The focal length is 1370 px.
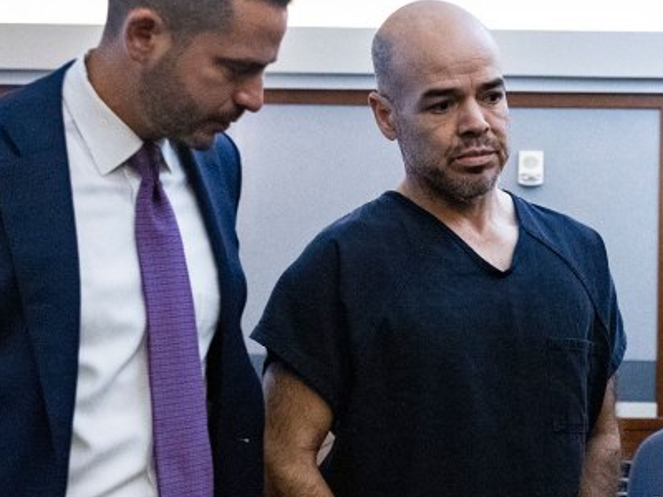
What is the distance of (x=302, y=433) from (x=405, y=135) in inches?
17.4

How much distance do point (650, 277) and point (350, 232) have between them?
17.6 ft

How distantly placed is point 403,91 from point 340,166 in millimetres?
5243

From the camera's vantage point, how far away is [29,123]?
1513 mm

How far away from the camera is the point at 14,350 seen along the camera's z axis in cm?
144

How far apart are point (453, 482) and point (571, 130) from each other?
5399mm

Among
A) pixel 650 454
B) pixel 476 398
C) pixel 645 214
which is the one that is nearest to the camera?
pixel 476 398

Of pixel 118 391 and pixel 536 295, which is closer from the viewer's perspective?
pixel 118 391

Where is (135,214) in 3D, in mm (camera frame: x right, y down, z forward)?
(-215, -37, 1544)

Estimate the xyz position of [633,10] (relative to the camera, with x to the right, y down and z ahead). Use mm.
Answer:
(1576, -1243, 7047)

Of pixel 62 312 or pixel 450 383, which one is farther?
pixel 450 383

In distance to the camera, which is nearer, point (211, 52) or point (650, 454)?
point (211, 52)

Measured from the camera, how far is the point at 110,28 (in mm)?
1594

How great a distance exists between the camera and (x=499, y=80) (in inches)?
75.6

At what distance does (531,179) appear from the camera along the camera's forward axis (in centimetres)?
696

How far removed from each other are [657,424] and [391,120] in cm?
447

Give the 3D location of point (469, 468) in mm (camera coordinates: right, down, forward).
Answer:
(179, 284, 1752)

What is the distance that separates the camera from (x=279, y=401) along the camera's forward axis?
1810mm

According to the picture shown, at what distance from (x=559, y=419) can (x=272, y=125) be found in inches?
215

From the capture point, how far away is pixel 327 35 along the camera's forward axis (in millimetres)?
6939

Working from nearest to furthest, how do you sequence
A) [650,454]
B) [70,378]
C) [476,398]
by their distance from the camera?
[70,378]
[476,398]
[650,454]

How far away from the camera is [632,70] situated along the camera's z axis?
676cm

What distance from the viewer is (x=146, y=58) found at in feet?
5.09
